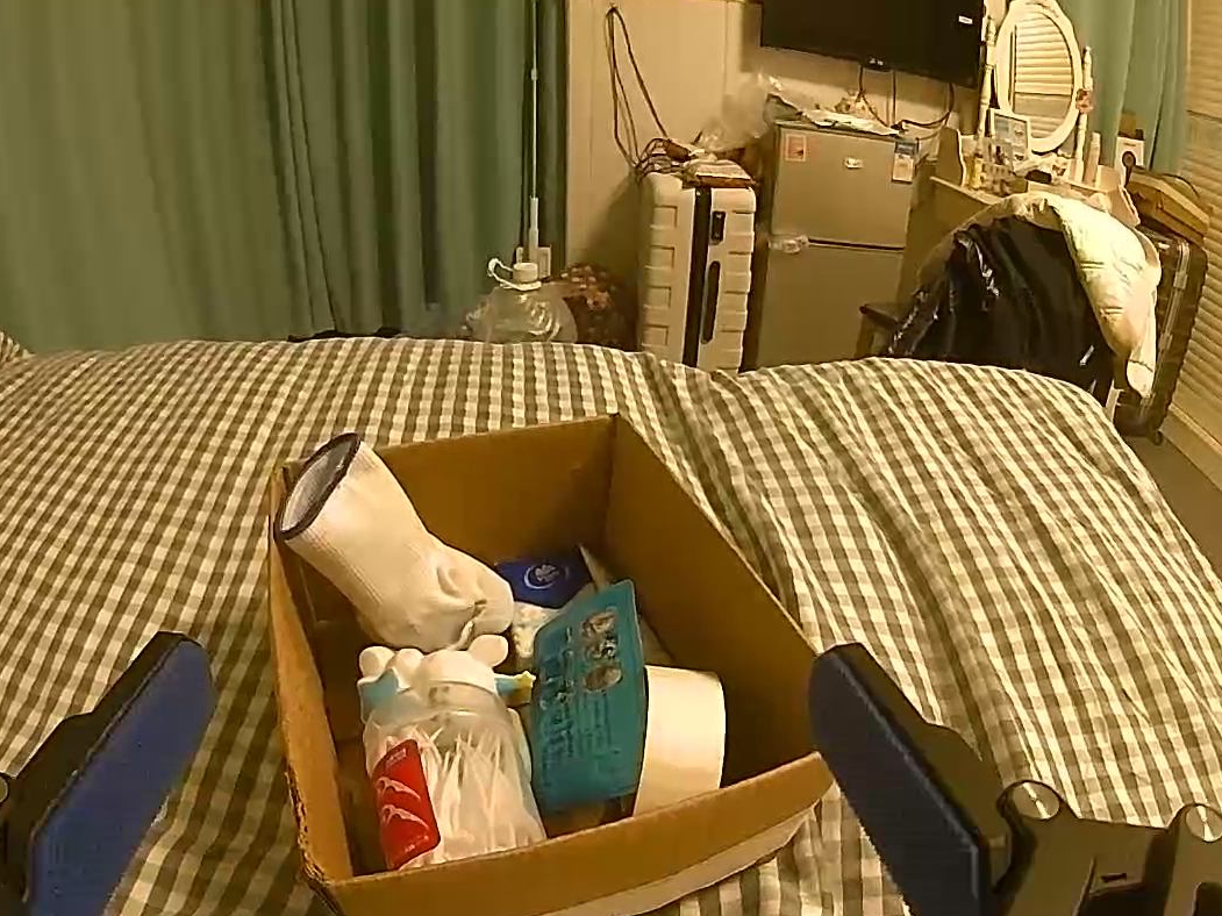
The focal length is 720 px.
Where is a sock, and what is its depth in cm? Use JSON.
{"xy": [386, 550], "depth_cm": 30.8}
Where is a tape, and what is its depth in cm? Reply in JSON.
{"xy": [683, 736], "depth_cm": 23.8}
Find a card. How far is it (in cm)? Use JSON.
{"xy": [590, 701], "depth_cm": 29.2}
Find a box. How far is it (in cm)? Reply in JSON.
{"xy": [572, 888], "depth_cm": 19.7}
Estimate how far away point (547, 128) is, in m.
2.005
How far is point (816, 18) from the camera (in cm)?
165.7
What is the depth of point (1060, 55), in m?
1.501
